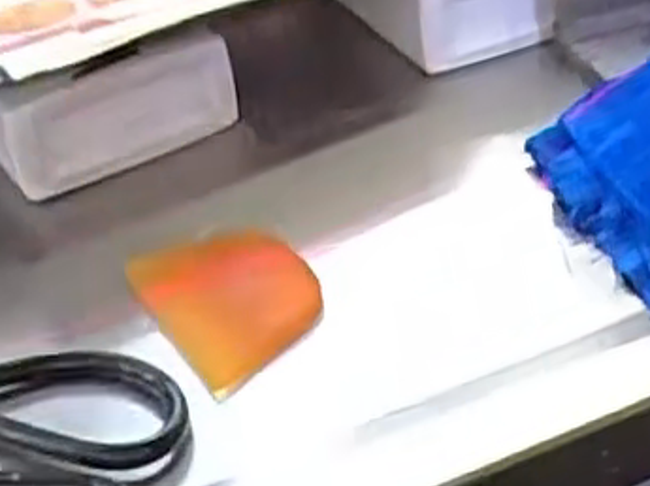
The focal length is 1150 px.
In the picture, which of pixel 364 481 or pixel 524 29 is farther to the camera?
pixel 524 29

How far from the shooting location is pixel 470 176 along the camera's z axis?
20.04 inches

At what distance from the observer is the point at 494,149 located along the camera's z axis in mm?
521

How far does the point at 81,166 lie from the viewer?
20.81 inches

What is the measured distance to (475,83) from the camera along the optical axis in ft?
1.90

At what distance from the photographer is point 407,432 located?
0.38m

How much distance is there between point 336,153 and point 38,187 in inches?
5.25

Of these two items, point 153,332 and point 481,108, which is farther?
point 481,108

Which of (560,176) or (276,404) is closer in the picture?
(276,404)

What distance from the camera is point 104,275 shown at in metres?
0.47

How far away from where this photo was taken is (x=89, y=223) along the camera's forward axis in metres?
0.51

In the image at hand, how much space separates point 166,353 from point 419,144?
170 mm

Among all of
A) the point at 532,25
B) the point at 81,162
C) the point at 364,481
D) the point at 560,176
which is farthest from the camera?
the point at 532,25

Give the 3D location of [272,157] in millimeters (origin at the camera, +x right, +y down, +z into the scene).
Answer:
(-24, -39, 530)

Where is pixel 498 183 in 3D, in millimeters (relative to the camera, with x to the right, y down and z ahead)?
(76, -26, 503)

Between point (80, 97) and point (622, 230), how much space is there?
0.781 feet

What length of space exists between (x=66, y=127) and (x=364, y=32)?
0.579 ft

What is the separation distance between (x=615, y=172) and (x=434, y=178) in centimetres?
9.0

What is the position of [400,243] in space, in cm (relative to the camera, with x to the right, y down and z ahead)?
(3.2, 0.0, 48.2)

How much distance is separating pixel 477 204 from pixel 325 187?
67mm

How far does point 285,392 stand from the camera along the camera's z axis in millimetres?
408

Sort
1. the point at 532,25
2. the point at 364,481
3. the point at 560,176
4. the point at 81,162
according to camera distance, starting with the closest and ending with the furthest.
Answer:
the point at 364,481 → the point at 560,176 → the point at 81,162 → the point at 532,25

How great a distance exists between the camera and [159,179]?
535 mm
